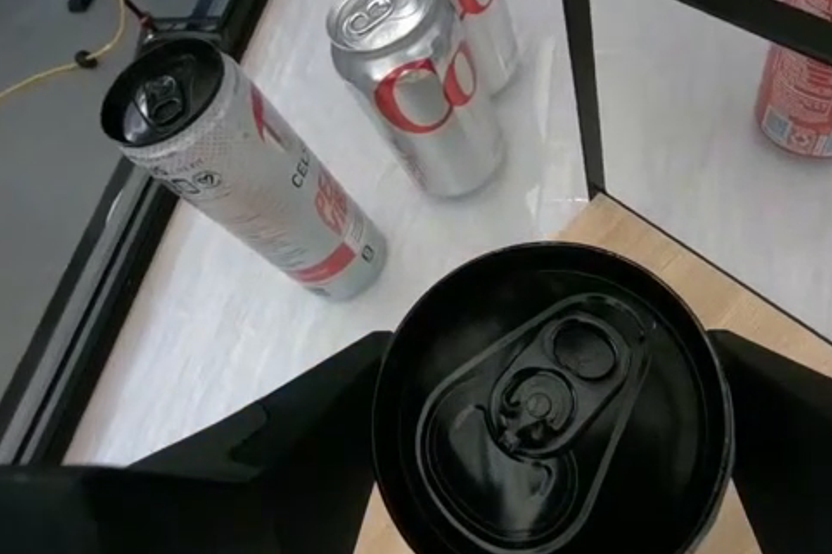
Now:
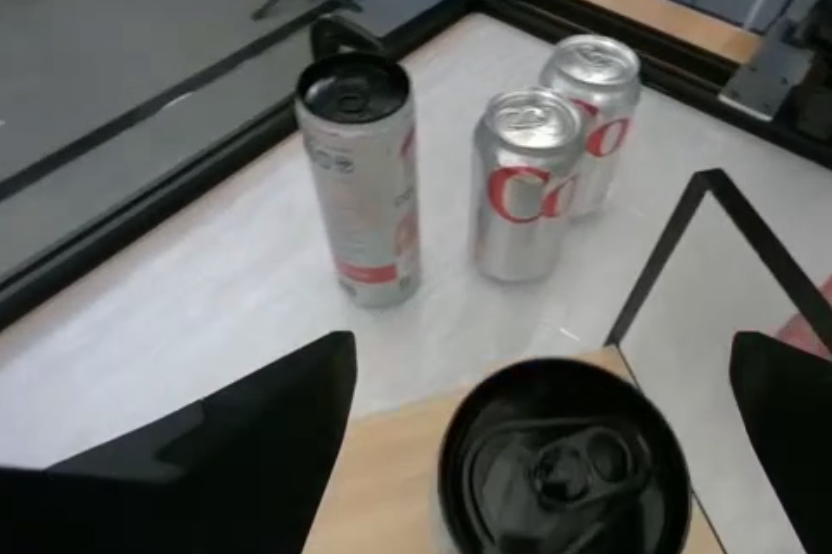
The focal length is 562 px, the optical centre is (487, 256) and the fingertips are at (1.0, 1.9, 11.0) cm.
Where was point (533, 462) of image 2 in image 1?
[493, 416]
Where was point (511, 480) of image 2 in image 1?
[484, 456]
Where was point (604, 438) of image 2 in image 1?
[573, 326]
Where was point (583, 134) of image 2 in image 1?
out of view
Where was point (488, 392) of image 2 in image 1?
[409, 354]
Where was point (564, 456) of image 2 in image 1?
[527, 383]
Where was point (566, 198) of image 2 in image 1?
[467, 74]
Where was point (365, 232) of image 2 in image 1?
[286, 231]
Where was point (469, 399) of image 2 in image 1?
[385, 371]
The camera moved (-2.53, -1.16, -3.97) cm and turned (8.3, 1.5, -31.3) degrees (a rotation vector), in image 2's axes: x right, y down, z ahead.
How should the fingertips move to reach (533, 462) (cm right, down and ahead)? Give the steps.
Same point in image 1: (493, 416)
Lens distortion: small
Without the rotation = (493, 416) rotated by (-8.3, -1.5, 31.3) degrees = (368, 479)
Disparity in x = 368 - 533 = -165 px
Pixels from centre = 368 - 487 = -119 px
Depth = (focal length × move right - pixels from centre × move ahead) / disparity = (562 × (-2.53) - (-119) × (-3.97)) / (-165) = (-1421.86 - 472.43) / (-165) = -1894.29 / (-165) = 11.5 cm
Right of the camera = (x - centre x) × depth / focal length = (533 - 487) × 11.5 / 562 = 0.9 cm
Down from the camera = (y - centre y) × depth / focal length = (462 - 256) × 11.5 / 562 = 4.2 cm
From the fingertips = (right, down, depth) - fingertips = (0.9, 4.2, 11.5) - (1.0, 1.9, 11.0) = (-0.1, 2.3, 0.5) cm
If I closed now, would that point be between the fingertips? no
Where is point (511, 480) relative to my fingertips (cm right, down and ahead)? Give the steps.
Same point in image 1: (484, 456)
Lens distortion: small
Without the rotation = (484, 456) rotated by (-8.3, -1.5, 31.3) degrees = (336, 512)
Disparity in x = 336 - 511 = -175 px
Pixels from centre = 336 - 487 = -151 px
Depth = (focal length × move right - pixels from centre × move ahead) / disparity = (562 × (-2.53) - (-151) × (-3.97)) / (-175) = (-1421.86 - 599.47) / (-175) = -2021.33 / (-175) = 11.6 cm
Right of the camera = (x - centre x) × depth / focal length = (511 - 487) × 11.6 / 562 = 0.5 cm
Down from the camera = (y - centre y) × depth / focal length = (480 - 256) × 11.6 / 562 = 4.6 cm
From the fingertips = (right, down, depth) - fingertips = (0.5, 4.6, 11.6) - (1.0, 1.9, 11.0) = (-0.5, 2.7, 0.6) cm
If I closed now, would that point be between the fingertips? no
